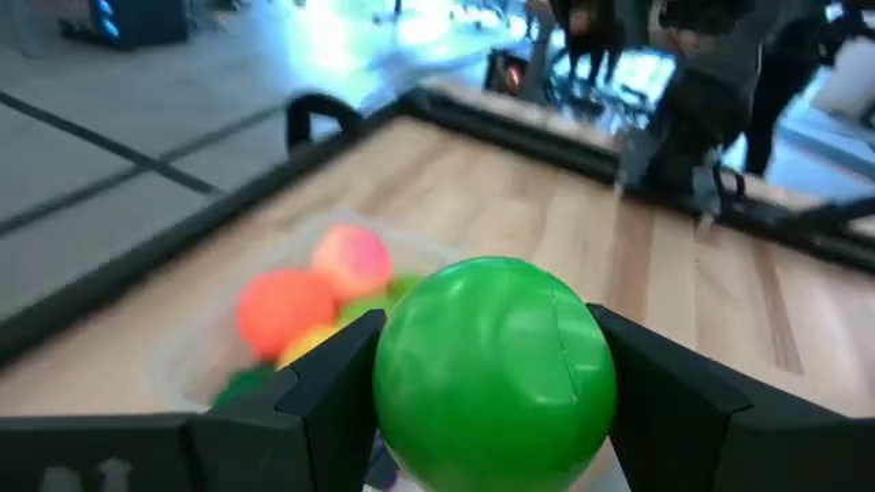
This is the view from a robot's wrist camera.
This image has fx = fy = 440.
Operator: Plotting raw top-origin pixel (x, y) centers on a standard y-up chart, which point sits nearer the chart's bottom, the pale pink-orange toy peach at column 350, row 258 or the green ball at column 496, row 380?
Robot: the pale pink-orange toy peach
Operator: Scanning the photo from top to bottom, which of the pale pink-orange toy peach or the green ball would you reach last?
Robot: the green ball
